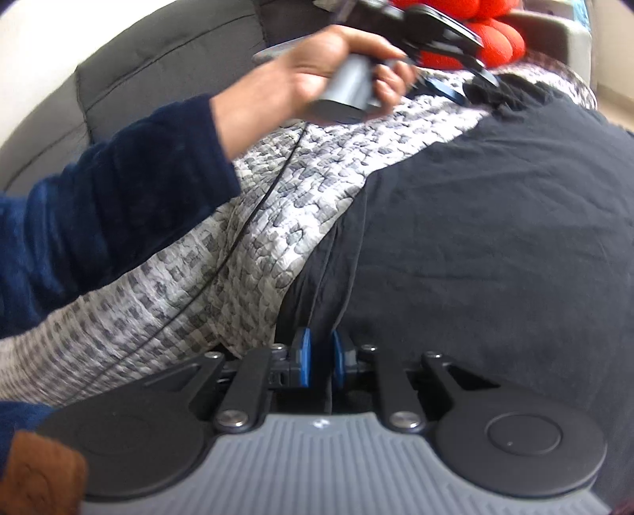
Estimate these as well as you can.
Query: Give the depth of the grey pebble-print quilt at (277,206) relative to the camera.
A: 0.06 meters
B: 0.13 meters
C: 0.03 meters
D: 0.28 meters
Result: D
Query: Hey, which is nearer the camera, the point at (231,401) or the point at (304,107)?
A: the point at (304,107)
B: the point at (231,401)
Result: B
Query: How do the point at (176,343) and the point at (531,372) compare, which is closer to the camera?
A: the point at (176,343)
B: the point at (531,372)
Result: B
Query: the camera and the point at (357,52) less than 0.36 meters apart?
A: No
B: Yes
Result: B
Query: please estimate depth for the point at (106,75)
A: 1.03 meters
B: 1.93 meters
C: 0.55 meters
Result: C
